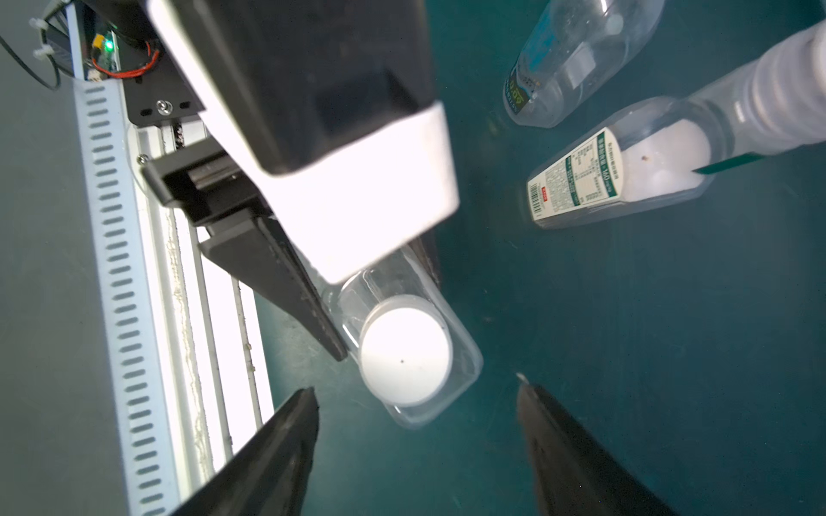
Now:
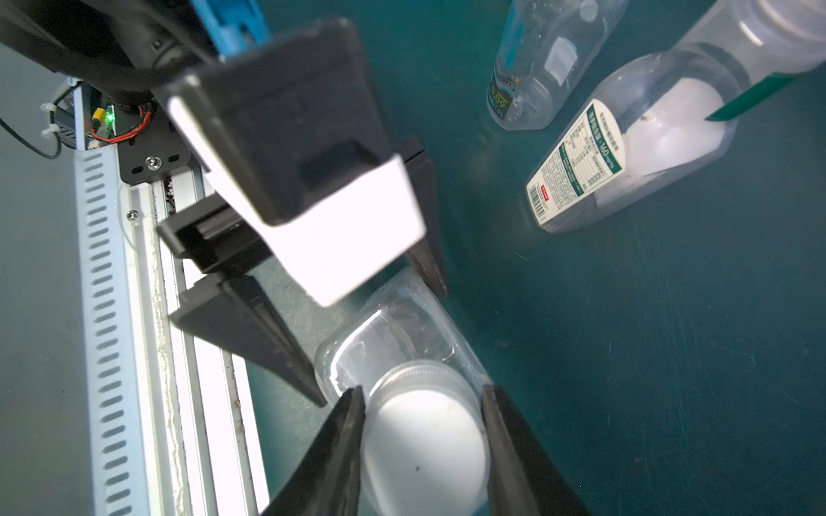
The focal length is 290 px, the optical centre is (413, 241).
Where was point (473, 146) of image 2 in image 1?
[484, 135]
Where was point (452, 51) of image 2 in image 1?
[476, 31]
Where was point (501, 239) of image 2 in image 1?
[498, 227]
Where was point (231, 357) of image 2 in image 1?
[242, 306]
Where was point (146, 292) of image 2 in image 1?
[159, 238]
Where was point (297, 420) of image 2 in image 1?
[303, 365]
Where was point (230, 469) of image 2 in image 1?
[242, 401]
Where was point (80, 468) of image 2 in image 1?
[103, 389]
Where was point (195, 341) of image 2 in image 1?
[208, 287]
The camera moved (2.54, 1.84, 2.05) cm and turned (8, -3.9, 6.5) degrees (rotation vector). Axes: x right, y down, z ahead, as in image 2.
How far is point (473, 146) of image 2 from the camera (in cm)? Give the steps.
In image 1: (484, 135)
Lens distortion: small
With the camera's turn undone = (484, 135) rotated by (-8, 3.9, -6.5) degrees = (492, 169)
Shift in y = 169 - 146 = 23 px
Pixels from centre = 169 - 241 = -72 px
Depth = (focal length * move down - pixels from centre * move ahead) / shift = (290 * 1.84 - (-72) * 2.05) / 23 = (533.6 - (-147.6)) / 23 = 681.2 / 23 = 29.6 cm
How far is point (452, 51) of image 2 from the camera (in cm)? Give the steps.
In image 1: (476, 31)
Lens distortion: small, but non-square pixels can throw off triangulation
Depth ≈ 31.7 cm
